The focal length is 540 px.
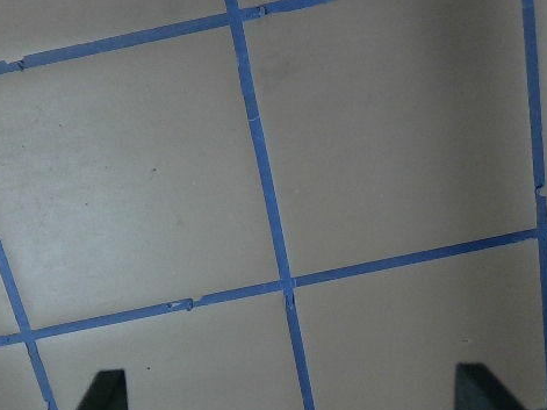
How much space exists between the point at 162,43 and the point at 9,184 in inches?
7.09

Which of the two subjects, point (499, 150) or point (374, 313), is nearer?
point (499, 150)

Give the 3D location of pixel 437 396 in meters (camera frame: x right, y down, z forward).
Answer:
(0.165, 0.193, 0.560)

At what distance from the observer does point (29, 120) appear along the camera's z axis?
1.446ft

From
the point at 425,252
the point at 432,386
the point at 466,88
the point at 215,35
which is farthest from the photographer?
the point at 432,386

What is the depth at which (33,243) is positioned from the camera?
1.556 feet

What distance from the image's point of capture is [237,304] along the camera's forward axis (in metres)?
0.510

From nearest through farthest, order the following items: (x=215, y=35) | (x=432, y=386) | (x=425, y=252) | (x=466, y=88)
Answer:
(x=215, y=35) < (x=466, y=88) < (x=425, y=252) < (x=432, y=386)

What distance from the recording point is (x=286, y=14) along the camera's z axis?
43.2 cm

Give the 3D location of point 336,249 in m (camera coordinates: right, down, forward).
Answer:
(0.057, 0.040, 0.501)

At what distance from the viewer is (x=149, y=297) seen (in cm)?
50.0

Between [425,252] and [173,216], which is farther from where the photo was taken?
[425,252]

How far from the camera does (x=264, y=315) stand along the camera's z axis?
51.6cm

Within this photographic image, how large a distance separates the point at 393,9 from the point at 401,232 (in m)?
0.195

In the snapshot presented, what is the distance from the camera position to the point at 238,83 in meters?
0.446

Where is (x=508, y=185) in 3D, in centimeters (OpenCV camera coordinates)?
(21.0, -1.8, 49.5)

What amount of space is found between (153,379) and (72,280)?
12.7cm

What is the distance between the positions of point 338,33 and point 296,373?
323 mm

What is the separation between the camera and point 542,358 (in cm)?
55.6

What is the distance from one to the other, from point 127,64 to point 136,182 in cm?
10.1

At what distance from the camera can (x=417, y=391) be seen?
21.88 inches

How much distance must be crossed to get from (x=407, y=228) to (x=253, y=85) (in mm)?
191

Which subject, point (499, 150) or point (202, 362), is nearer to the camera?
point (499, 150)
